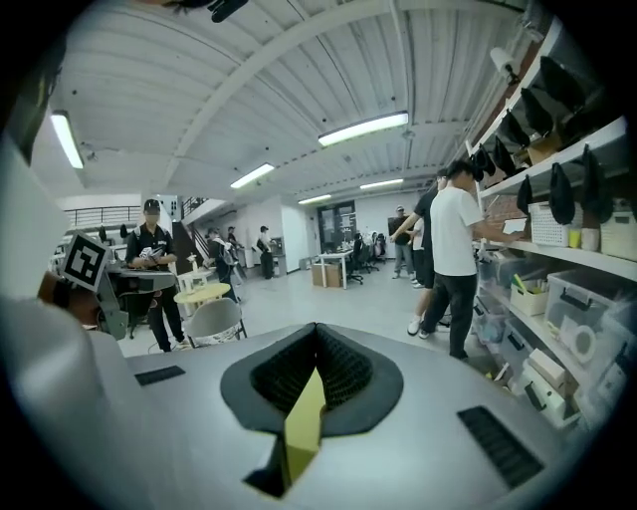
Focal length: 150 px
The distance from the camera to point [270, 194] is 16.1 feet.
The segment joining point [258, 172] and point [270, 194] has a length of 8.4 feet.
The straight-line distance between point [385, 143] and point [377, 199] is 9.5 feet.
Between point [258, 172] and point [377, 199], the one more in the foreground is point [258, 172].
Looking through the camera, point [385, 143] is about 8.0 feet away.
Point [364, 155] lies at roughly 9.7 feet from the camera.
